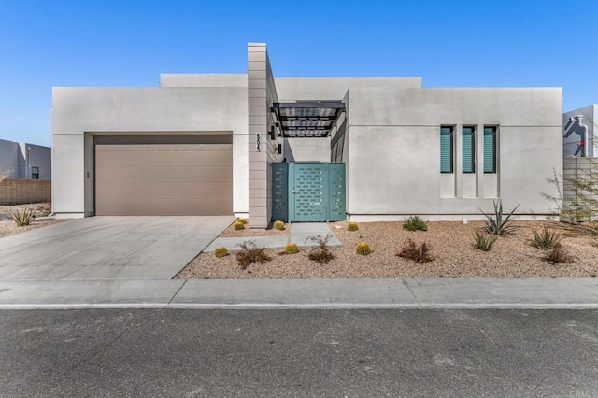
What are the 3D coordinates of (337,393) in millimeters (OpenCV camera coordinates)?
(312, 1568, 2564)

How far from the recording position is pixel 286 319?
402 cm

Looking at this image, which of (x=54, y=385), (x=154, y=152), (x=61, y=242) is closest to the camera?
(x=54, y=385)

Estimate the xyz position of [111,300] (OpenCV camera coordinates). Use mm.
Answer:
(-2784, 1507, 4734)

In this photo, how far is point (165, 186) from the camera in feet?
47.3

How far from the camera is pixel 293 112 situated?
12.9m

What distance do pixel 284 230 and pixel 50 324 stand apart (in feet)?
23.7

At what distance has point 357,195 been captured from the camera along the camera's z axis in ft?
37.7

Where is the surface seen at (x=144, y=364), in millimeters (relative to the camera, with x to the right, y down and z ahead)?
(-1450, 1555, 2986)

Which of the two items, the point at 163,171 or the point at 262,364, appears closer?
the point at 262,364

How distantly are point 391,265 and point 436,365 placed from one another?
3.44m

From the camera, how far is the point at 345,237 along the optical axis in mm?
9164

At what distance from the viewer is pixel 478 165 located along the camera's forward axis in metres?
11.5

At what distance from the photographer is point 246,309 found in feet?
14.4

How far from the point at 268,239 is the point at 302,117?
6.74 metres

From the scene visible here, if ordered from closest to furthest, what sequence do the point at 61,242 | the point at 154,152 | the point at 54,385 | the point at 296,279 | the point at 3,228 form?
the point at 54,385 → the point at 296,279 → the point at 61,242 → the point at 3,228 → the point at 154,152

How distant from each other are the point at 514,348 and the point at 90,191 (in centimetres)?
1597

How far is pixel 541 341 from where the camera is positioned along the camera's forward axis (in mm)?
3426

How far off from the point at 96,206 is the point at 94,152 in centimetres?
244

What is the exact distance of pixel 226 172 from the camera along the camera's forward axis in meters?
14.4

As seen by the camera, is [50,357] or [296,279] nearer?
[50,357]

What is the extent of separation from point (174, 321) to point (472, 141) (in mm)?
11824

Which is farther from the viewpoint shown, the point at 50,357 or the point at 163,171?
the point at 163,171
